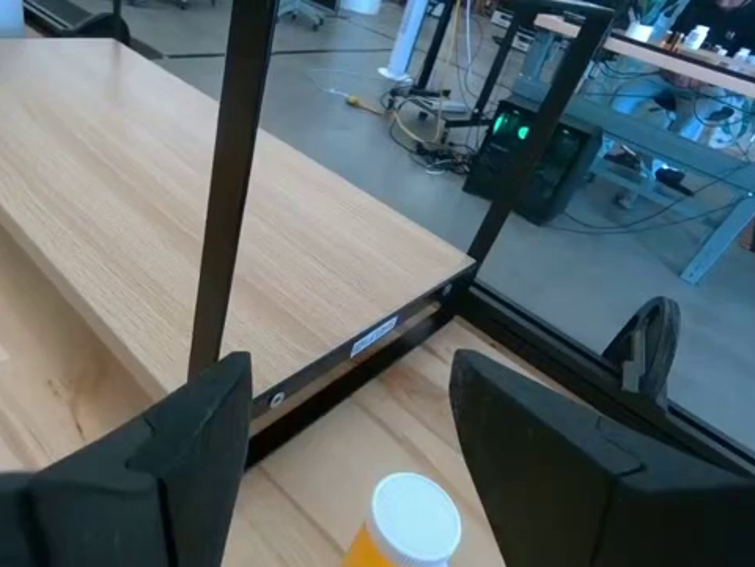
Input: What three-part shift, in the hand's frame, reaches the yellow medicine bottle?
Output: Right: 0.7 inches, down: 2.4 inches, forward: 0.5 inches
